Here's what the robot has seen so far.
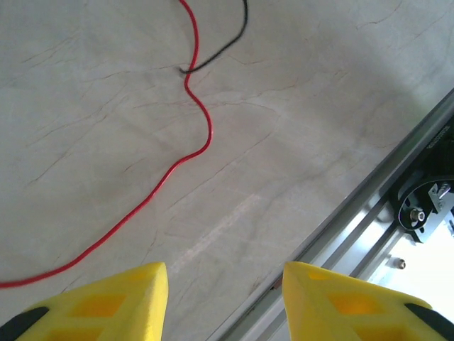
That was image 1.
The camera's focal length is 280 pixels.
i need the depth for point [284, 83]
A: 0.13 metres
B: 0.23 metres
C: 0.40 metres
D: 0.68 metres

B

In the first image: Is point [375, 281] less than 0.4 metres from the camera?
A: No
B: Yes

B

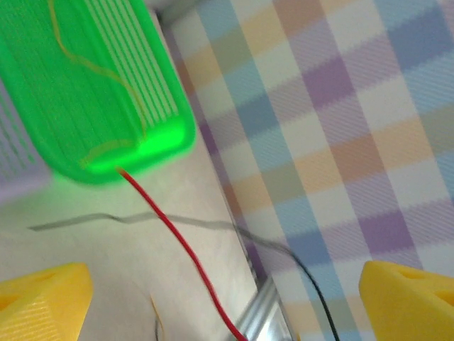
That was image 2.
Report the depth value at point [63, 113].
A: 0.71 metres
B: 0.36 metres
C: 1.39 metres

B

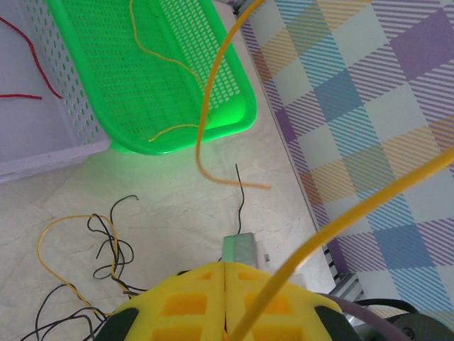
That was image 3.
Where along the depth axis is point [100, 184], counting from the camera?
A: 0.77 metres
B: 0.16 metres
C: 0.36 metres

C

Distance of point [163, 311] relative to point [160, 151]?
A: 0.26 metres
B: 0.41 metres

A

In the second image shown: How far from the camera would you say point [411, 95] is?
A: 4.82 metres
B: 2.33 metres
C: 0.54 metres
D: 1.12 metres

C

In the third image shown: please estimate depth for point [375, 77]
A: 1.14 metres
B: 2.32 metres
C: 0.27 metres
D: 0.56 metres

D

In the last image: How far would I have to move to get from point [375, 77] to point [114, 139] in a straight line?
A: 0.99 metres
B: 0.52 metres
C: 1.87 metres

B

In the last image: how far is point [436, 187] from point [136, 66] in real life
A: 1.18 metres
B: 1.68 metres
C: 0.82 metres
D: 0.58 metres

D

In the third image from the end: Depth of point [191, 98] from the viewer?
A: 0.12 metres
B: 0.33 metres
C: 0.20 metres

C

